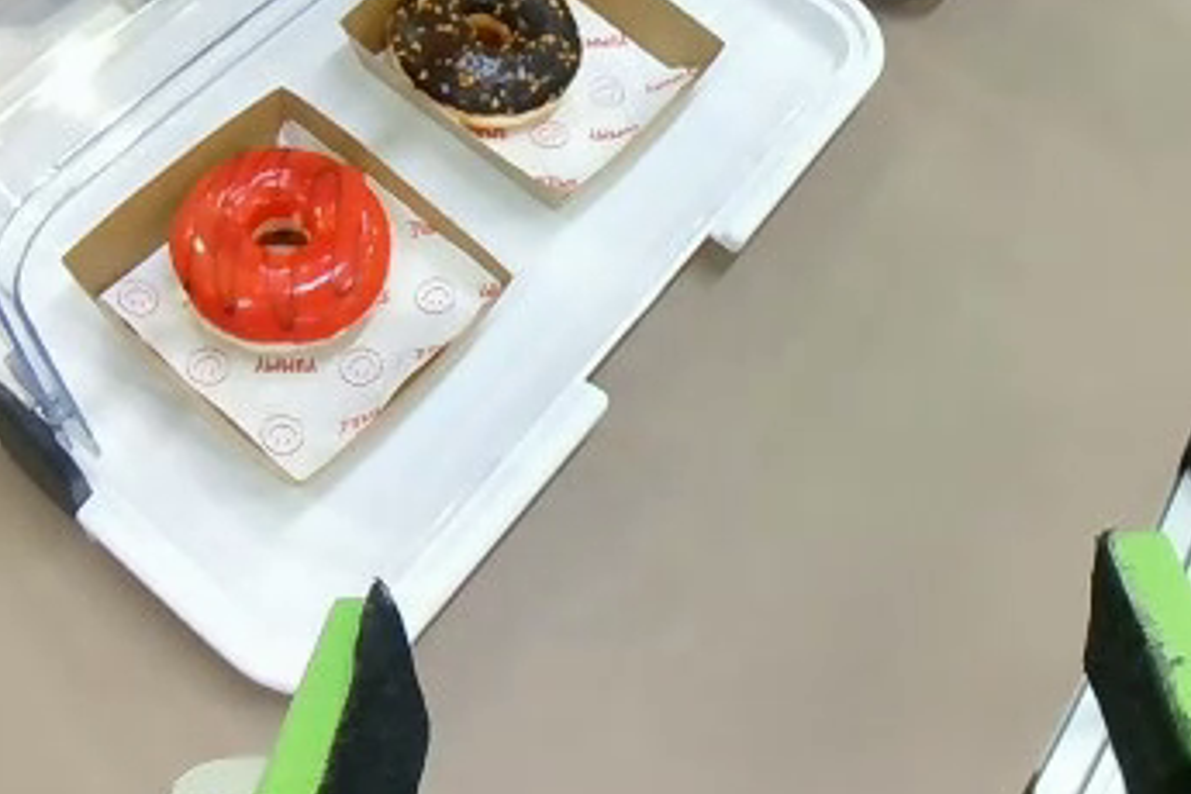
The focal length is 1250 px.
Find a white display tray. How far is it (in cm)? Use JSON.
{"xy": [243, 550], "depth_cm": 45.9}
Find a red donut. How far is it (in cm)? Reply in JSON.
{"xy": [281, 239], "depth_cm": 51.2}
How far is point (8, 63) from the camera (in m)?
0.365
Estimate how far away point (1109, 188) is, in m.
0.677
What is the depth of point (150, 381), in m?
0.482
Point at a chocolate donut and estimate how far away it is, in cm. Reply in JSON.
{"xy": [481, 36], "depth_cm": 59.3}
